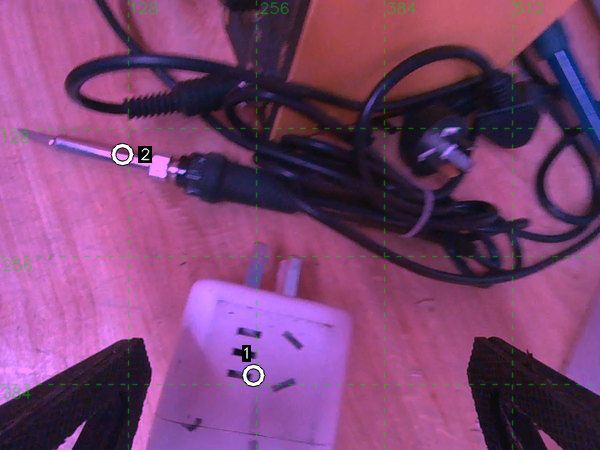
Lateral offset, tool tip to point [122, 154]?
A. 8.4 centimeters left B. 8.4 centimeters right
A.
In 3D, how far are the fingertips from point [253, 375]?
2.6 centimeters
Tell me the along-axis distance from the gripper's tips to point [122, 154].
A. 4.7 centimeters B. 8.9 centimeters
B.
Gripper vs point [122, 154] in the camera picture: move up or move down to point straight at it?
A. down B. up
B.
